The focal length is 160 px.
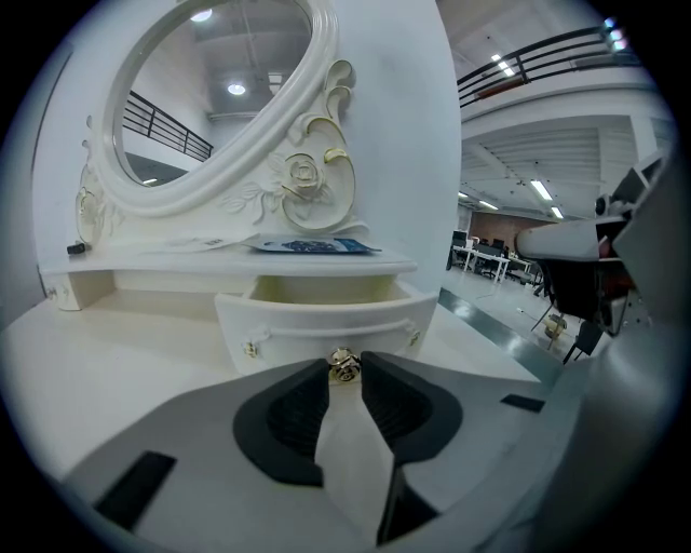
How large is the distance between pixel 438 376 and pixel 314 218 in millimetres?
243

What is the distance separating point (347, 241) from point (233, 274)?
16.2cm

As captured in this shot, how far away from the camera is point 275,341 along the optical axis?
10.2 cm

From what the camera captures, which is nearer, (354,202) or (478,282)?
(354,202)

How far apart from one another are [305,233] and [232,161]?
0.152 meters

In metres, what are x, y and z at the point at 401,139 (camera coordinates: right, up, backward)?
(0.121, 0.286, -0.280)

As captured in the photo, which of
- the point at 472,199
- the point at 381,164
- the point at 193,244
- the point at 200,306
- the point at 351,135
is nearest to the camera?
the point at 193,244

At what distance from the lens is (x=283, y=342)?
4.03 inches

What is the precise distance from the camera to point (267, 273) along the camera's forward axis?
12.7 centimetres

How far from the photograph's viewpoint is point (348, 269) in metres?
0.142

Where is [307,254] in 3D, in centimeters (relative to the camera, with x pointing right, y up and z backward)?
(-3.6, 1.9, -15.6)

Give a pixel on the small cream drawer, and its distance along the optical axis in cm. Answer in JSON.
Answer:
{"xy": [325, 312], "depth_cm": 10.2}

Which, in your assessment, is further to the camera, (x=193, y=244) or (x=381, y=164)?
(x=381, y=164)

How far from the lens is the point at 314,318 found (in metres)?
0.101

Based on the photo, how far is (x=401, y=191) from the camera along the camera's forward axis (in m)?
0.318

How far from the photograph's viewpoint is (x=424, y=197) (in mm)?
338

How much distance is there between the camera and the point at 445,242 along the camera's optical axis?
0.393 meters

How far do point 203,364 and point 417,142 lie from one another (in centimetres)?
52.1
